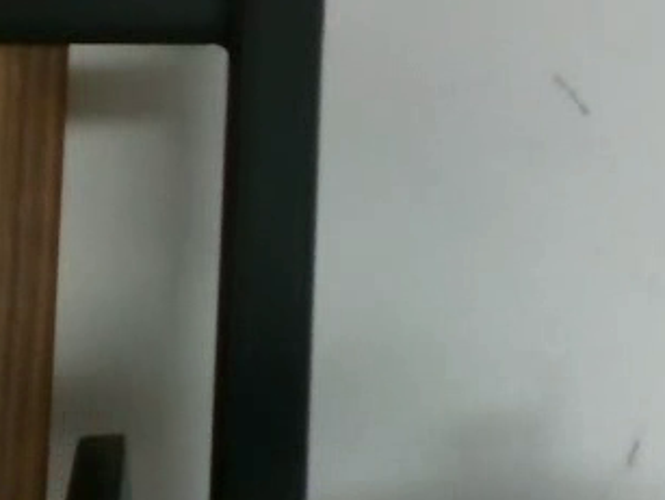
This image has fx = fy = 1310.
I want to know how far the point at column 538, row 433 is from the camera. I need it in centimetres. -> From the lens, the point at column 538, row 433 is about 25.9 cm away.
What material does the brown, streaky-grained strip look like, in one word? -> Wood
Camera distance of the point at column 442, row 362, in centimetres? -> The distance from the camera to the point at column 442, row 362 is 26.2 cm.
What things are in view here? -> A black frame, a brown wood-grained strip, a small dark piece at the bottom, and a pale surface with two small marks.
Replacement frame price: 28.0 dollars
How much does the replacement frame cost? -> 28.0 dollars
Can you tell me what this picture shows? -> A blurry close-up shows a dark frame-like structure and a brown wood-grained strip on the left, against a pale grey surface with two small dark marks on the right.
